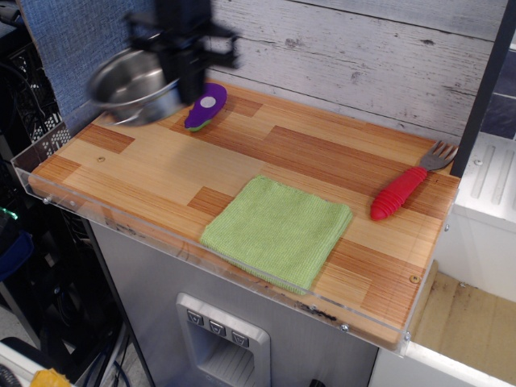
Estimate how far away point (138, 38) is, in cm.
41.2
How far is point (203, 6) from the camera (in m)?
0.387
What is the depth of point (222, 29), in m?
0.380
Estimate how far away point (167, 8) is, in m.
0.369
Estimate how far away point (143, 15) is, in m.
0.402
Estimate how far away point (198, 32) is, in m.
0.374
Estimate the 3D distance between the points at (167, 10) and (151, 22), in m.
0.027
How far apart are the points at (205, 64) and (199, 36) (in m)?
0.025
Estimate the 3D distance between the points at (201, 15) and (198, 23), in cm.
0.7
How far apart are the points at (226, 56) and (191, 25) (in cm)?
3.5
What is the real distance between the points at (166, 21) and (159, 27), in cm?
1.0
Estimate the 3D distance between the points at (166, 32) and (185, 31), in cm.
1.6
